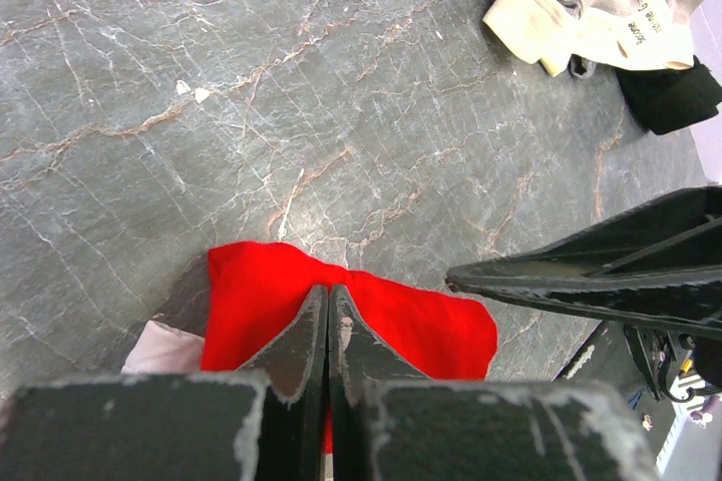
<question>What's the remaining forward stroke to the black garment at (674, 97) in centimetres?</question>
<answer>27.1 cm</answer>
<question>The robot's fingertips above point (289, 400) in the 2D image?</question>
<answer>yes</answer>
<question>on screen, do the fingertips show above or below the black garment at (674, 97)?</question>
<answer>below</answer>
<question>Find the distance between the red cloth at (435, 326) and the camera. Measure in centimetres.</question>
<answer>16.2 cm</answer>
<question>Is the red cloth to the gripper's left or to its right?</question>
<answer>right</answer>
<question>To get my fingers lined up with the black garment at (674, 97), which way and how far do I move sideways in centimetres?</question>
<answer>right: 31.6 cm</answer>
